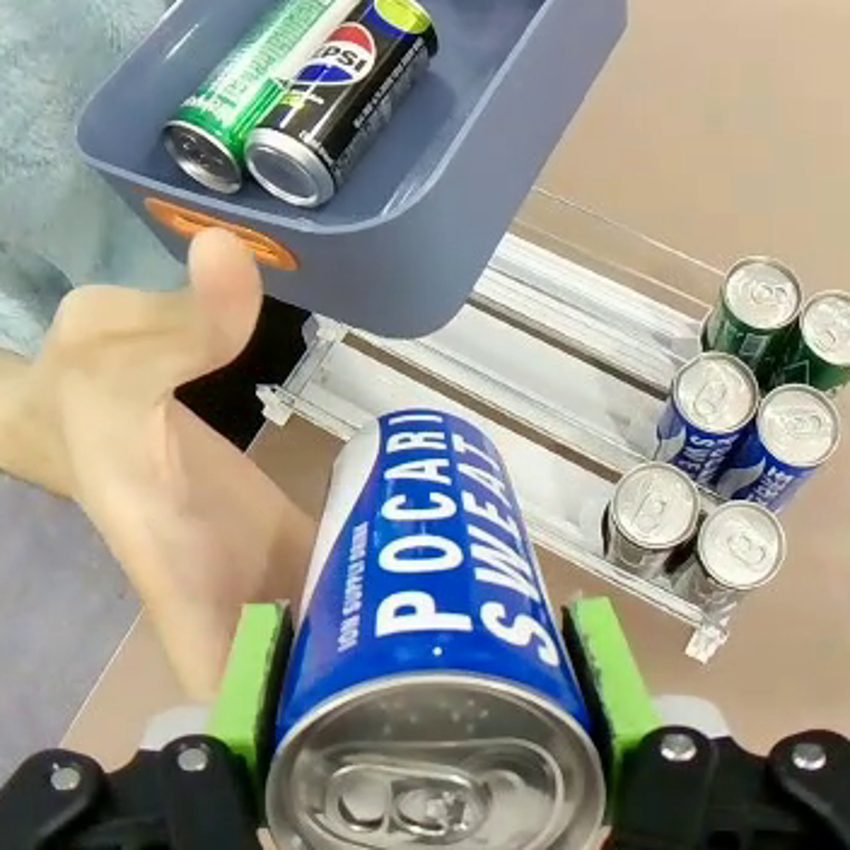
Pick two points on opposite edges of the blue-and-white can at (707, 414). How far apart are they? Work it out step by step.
Actual span ≈ 4.7 cm
Edges: (671, 394), (741, 433)
Span in pixels = √((741 - 671)² + (433 - 394)²) = 80 px
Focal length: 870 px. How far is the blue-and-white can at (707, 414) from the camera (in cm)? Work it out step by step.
Distance = focal length · actual span / span in pixels = 870 · 4.7 / 80 = 51.1 cm
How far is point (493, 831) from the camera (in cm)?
11.0
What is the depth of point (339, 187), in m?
0.436
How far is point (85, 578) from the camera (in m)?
1.552
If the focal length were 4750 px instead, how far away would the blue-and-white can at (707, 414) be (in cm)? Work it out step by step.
Distance = focal length · actual span / span in pixels = 4750 · 4.7 / 80 = 279.1 cm
